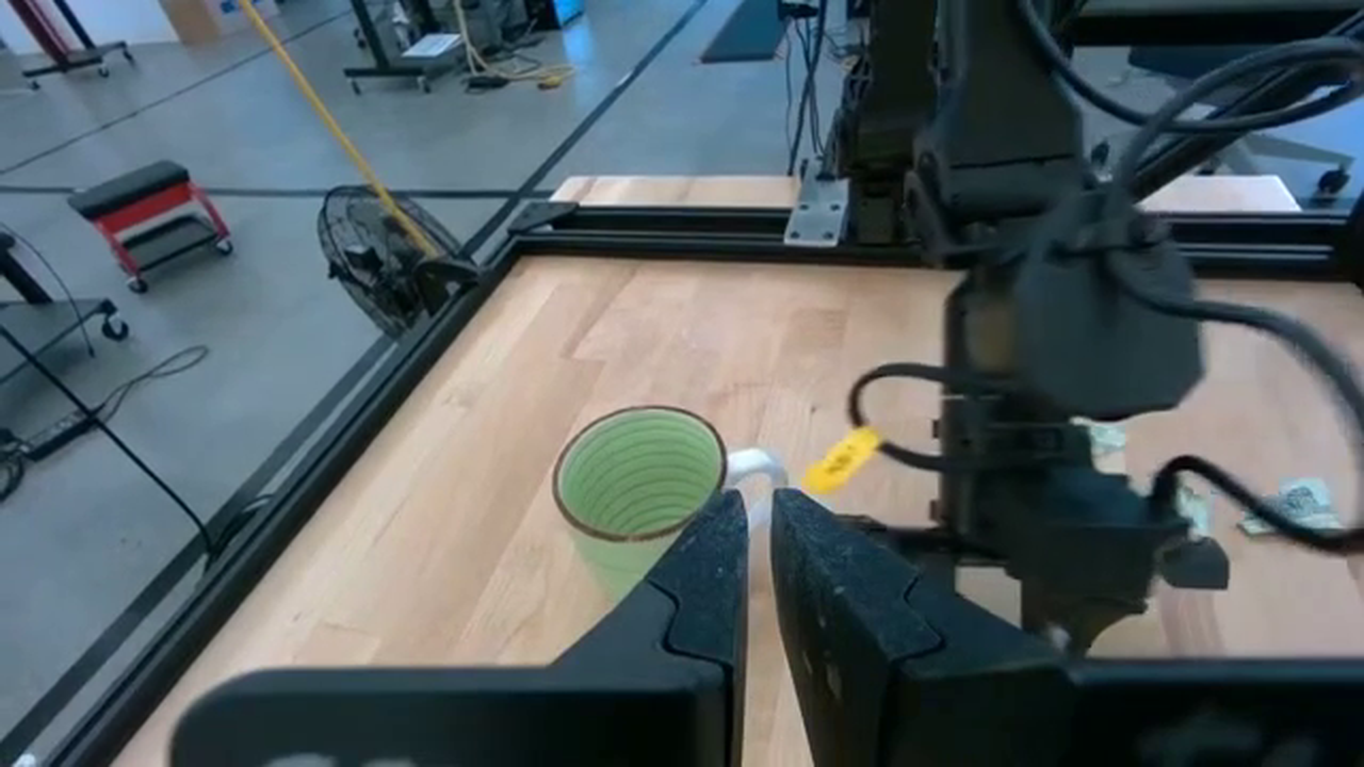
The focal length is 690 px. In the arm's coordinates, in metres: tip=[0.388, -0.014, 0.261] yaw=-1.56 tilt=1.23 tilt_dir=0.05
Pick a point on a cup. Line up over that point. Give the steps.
Cup: at (646, 465)
Going straight down, the gripper lands: below the picture
Gap right in the picture ≈ -0.052 m
Gap up in the picture ≈ 0.192 m
Picture right, in the arm's axes = (cos(yaw), sin(yaw)) = (cos(-1.56), sin(-1.56)) = (0.011, -1.000)
Picture up, in the arm's axes = (-sin(yaw), cos(yaw)) = (1.000, 0.011)
Move = gap right × picture right + gap up × picture up = -0.052 × (0.011, -1.000) + 0.192 × (1.000, 0.011) = (0.191, 0.054) m
Goal = tip + move = (0.388, -0.014) + (0.191, 0.054) = (0.579, 0.040) m
Distance to move = √(0.191² + 0.054²) = 0.198 m
Lined up before moving (within 0.02 m)? 0.198 ≥ 0.02, so no
